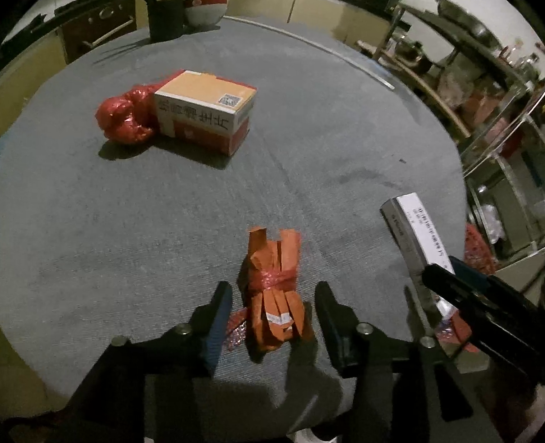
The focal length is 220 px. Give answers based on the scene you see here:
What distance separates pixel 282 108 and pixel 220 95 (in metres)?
0.099

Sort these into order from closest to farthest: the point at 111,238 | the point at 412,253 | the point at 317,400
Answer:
the point at 317,400 → the point at 111,238 → the point at 412,253

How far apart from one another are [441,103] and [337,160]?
27.55 inches

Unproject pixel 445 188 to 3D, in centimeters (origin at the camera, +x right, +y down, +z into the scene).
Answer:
(23.7, -4.8, 23.2)

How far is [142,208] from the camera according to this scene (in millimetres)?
144

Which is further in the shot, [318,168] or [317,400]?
[318,168]

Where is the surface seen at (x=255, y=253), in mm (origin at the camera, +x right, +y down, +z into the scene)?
(-9, 17, 118)

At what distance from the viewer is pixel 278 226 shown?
6.24 inches

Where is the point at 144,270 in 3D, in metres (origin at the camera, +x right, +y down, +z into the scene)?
(-0.084, 0.032, 0.125)

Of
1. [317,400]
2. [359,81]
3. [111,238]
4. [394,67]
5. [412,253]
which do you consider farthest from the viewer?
[394,67]

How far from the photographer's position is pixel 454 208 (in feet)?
0.722

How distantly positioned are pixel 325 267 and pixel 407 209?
3.70 inches

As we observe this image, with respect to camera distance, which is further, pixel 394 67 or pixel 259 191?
pixel 394 67

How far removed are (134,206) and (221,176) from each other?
0.072 m

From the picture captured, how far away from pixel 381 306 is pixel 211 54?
0.408 metres

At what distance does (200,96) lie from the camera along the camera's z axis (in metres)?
0.141

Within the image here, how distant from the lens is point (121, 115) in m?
0.138

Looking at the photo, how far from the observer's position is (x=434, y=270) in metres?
0.128

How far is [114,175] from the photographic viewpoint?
0.493 ft

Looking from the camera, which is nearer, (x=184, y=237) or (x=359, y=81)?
(x=184, y=237)

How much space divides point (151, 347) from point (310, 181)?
6.44 inches

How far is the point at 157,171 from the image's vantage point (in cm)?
16.0

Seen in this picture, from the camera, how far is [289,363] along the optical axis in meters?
0.117
